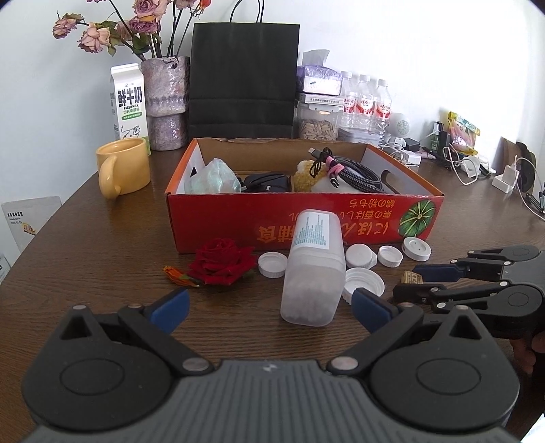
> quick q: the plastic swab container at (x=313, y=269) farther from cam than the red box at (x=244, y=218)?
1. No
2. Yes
1. No
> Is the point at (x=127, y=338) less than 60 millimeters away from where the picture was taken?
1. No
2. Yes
1. No
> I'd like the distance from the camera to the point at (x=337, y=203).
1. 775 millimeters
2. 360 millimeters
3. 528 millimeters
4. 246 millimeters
4. 246 millimeters
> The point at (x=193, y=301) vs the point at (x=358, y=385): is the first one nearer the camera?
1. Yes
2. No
2. No
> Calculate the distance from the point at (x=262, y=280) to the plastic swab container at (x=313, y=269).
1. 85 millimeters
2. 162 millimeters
1. 85 millimeters
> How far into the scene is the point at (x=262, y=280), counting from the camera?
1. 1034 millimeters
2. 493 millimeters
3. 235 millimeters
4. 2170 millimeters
3. 235 millimeters
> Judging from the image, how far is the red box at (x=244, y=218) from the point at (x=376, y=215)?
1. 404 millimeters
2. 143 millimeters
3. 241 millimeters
2. 143 millimeters
